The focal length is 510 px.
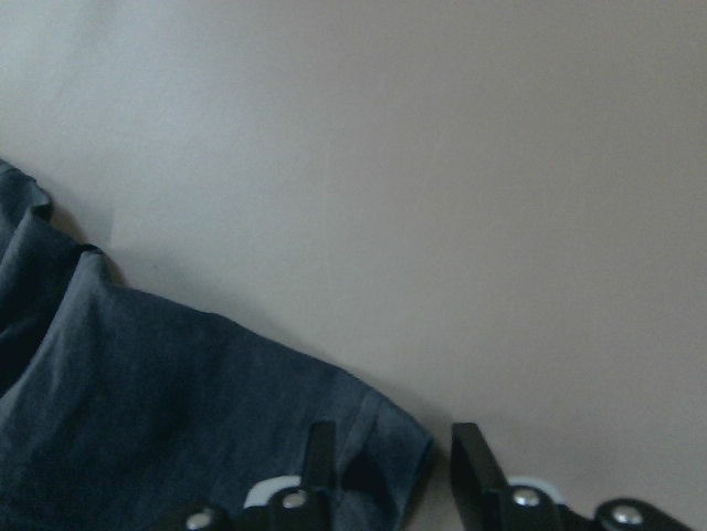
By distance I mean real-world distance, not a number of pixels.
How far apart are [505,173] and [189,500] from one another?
0.16 metres

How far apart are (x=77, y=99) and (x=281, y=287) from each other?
0.16 meters

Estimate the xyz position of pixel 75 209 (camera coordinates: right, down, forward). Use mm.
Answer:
(-127, -24, 231)

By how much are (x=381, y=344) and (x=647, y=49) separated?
0.464ft

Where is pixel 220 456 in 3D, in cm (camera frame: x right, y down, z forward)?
(-4.6, 6.6, 17.6)

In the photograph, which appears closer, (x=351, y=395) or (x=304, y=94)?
(x=351, y=395)

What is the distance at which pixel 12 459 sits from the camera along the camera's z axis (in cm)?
17.7

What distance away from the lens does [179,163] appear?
225mm

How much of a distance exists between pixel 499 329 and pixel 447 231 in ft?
0.12

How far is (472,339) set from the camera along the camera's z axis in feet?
0.53

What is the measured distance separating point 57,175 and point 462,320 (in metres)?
0.20

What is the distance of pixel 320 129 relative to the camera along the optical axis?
0.21 m

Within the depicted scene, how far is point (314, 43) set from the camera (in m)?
0.23

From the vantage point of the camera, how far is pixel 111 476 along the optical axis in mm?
178

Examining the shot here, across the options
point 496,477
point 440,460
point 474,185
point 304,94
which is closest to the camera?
point 496,477

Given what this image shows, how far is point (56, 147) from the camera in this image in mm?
250

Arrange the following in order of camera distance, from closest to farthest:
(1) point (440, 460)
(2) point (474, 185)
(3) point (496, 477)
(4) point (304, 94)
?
(3) point (496, 477) → (1) point (440, 460) → (2) point (474, 185) → (4) point (304, 94)

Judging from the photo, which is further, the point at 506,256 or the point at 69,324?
the point at 69,324

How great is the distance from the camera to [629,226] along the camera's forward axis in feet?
0.52

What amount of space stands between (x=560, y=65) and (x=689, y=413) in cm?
12.3

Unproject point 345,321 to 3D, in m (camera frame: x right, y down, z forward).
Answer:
(-0.003, 0.020, 0.176)

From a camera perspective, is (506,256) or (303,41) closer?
(506,256)

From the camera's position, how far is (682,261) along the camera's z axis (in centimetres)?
15.1
